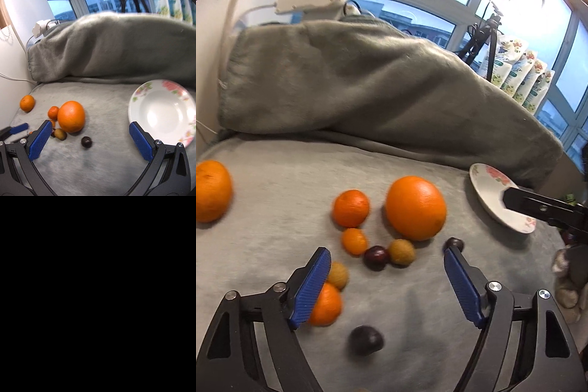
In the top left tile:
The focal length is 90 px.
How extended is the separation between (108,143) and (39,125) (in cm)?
21.5

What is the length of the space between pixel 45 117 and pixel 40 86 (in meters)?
0.207

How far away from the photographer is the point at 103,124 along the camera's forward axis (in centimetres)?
20.6

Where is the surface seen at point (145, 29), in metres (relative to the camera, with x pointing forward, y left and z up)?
(0.138, -0.104, 0.142)

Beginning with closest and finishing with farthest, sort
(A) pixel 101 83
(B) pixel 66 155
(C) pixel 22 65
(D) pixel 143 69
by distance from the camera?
(B) pixel 66 155 < (D) pixel 143 69 < (A) pixel 101 83 < (C) pixel 22 65

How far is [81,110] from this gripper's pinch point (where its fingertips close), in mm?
71

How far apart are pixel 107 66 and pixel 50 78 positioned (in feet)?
0.826

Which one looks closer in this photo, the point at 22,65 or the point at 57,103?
the point at 57,103

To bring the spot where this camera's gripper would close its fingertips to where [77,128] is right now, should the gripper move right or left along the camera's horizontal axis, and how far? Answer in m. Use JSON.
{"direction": "left", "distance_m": 0.033}

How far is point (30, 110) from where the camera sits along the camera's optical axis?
11.83 inches

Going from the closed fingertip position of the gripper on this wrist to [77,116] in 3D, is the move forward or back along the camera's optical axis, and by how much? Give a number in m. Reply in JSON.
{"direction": "forward", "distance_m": 0.054}

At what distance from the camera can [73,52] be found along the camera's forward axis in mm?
233

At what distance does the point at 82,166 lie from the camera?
0.484 ft

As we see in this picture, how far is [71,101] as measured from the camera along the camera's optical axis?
206 millimetres

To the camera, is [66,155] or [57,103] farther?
[57,103]

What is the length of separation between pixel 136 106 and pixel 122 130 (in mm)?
60

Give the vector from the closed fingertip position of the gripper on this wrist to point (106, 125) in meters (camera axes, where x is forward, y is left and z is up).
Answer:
(0.073, -0.029, -0.028)

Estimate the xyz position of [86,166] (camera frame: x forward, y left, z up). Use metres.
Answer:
(0.147, 0.020, -0.138)

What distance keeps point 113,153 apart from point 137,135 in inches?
3.77

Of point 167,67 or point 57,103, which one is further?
point 57,103

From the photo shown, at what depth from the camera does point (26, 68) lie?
13.87 inches

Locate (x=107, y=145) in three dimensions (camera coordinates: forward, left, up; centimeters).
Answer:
(17.1, -2.0, -9.6)

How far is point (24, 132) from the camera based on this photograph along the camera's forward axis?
0.229 metres

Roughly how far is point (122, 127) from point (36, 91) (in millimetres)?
405

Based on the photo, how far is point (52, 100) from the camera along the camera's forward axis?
303 mm

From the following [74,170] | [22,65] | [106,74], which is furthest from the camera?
[22,65]

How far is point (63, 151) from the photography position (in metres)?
0.177
